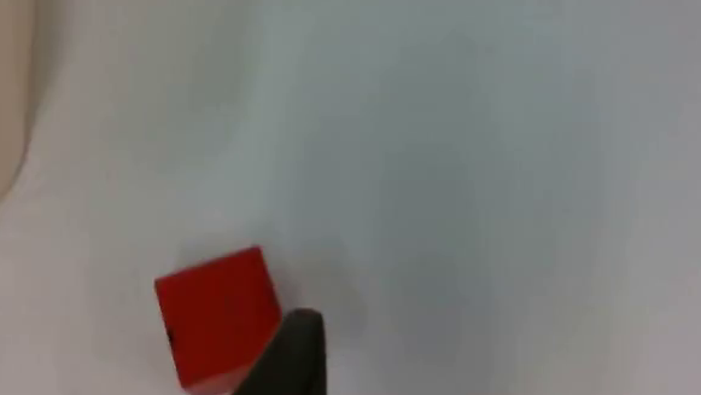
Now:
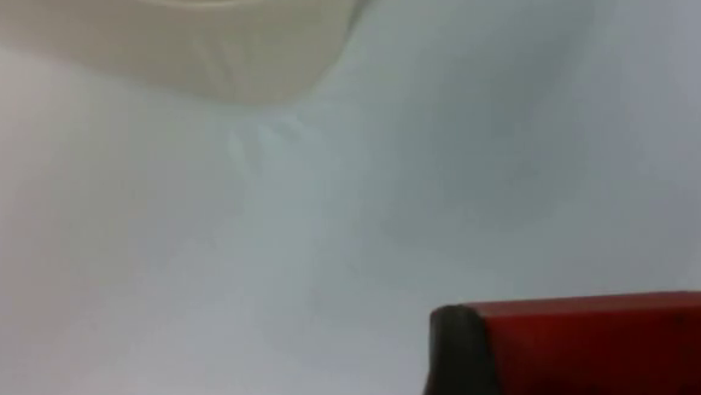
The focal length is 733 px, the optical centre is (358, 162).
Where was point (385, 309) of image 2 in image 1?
[140, 365]
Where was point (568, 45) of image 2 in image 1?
[245, 61]
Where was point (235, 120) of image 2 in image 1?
out of view
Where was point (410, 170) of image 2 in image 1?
[129, 225]
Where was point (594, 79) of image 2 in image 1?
[277, 83]
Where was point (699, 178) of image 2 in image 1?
[393, 136]
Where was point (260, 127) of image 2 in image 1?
out of view
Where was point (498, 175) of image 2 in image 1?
[216, 198]
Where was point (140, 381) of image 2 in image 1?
out of view
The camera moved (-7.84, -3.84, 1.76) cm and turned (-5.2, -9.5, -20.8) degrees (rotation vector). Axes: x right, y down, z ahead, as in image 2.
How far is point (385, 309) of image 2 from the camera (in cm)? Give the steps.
Match in image 1: (140, 365)
Lens distortion: small
Without the rotation = (140, 365) rotated by (5.2, 9.5, 20.8) degrees = (225, 226)
Parallax in x = 225 − 385 = -160 px
Pixels from centre = 225 − 358 = -133 px
Depth = (focal length × move right − pixels from centre × move ahead) ÷ parallax = (733 × (-7.84) − (-133) × 1.76) ÷ (-160) = (-5746.72 − (-234.08)) ÷ (-160) = -5512.64 ÷ (-160) = 34.5 cm
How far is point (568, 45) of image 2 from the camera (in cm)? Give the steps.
Match in image 1: (245, 61)
Lens distortion: small
Without the rotation = (245, 61) rotated by (5.2, 9.5, 20.8) degrees = (420, -18)
Parallax in x = 420 − 568 = -148 px
Pixels from centre = 420 − 358 = 62 px
Depth = (focal length × move right − pixels from centre × move ahead) ÷ parallax = (733 × (-7.84) − 62 × 1.76) ÷ (-148) = (-5746.72 − 109.12) ÷ (-148) = -5855.84 ÷ (-148) = 39.6 cm
